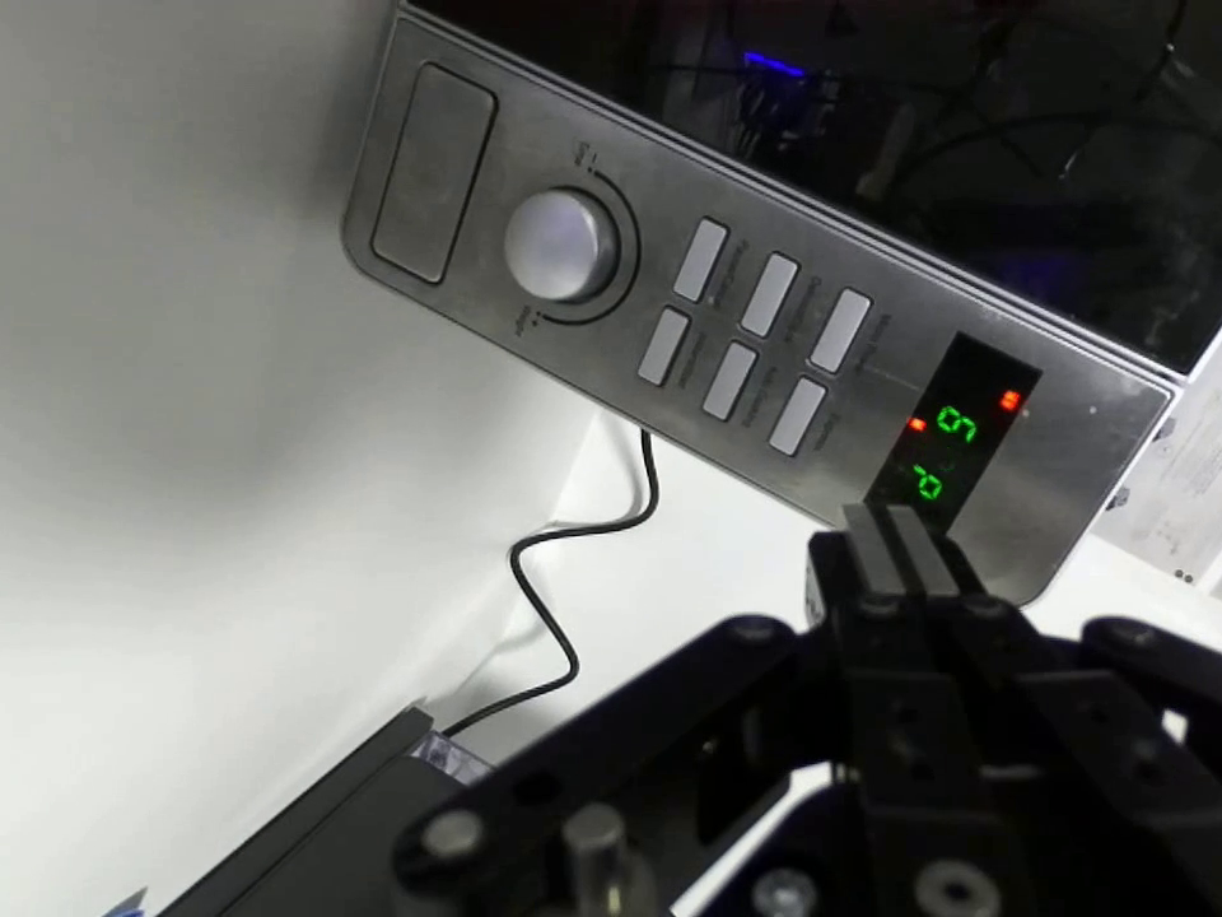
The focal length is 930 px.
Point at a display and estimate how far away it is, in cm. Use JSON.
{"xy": [976, 410], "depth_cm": 24.3}
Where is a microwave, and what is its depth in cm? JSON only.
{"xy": [1092, 445], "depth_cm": 23.6}
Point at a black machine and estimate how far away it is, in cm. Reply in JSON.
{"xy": [336, 823], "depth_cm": 56.2}
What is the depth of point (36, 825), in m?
0.333
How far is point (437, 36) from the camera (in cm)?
26.6
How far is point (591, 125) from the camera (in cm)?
25.8
